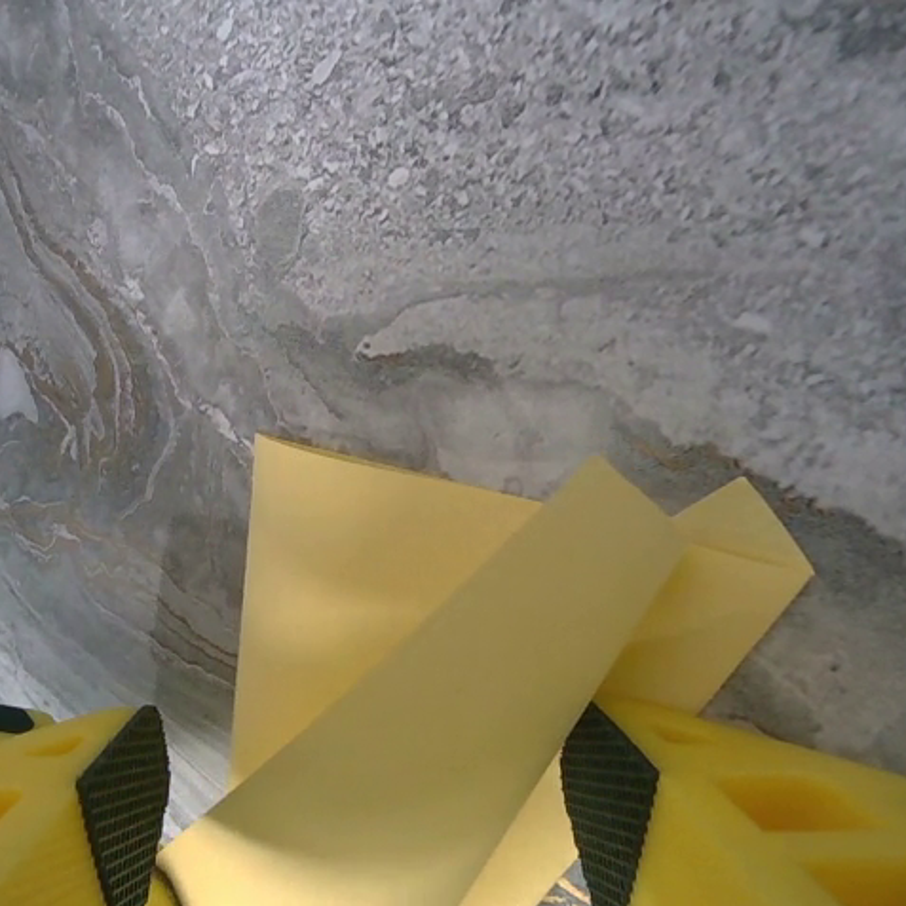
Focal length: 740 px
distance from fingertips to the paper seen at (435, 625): 1.9 cm
